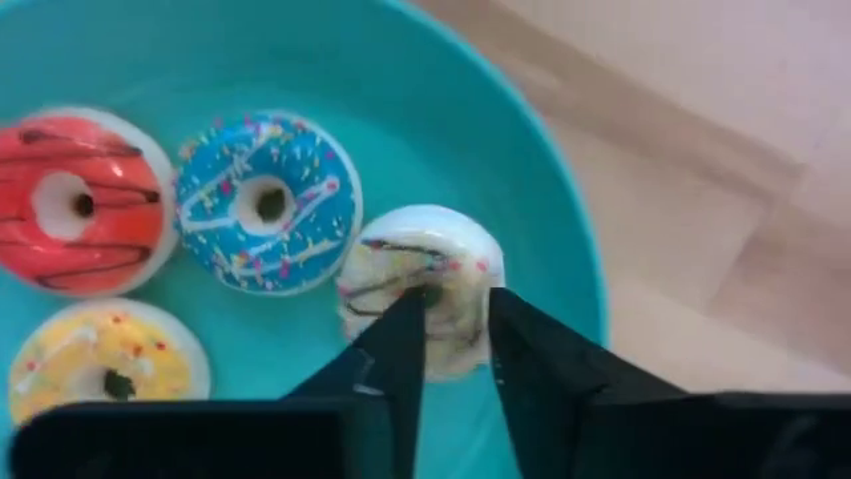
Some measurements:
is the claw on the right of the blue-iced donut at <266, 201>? Yes
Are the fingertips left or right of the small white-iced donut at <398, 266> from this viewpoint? Right
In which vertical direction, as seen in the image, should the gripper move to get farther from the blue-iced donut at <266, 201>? Down
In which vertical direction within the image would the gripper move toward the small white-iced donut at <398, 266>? Up
